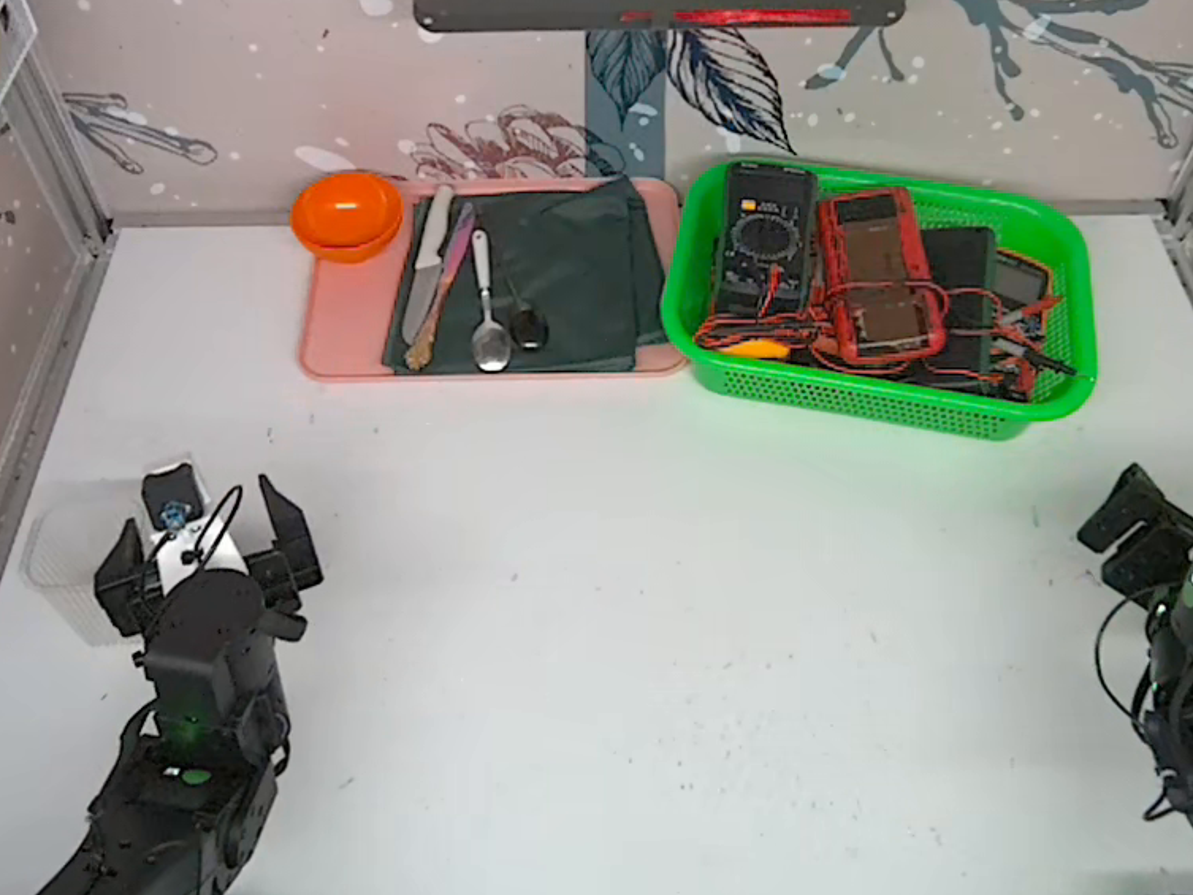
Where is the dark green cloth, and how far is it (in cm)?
(580, 255), 118.3 cm
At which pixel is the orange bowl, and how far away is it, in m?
(339, 217), 1.179 m
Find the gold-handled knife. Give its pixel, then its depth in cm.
(428, 279), 117.3 cm
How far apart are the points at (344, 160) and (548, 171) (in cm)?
21.9
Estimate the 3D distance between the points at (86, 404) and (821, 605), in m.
0.70
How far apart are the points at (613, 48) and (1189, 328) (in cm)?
63.8
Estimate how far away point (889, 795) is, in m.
0.85
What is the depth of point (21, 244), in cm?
115.4
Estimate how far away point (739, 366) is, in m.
0.99
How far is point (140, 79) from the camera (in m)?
1.17
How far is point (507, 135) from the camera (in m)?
1.23
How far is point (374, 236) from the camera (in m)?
1.15
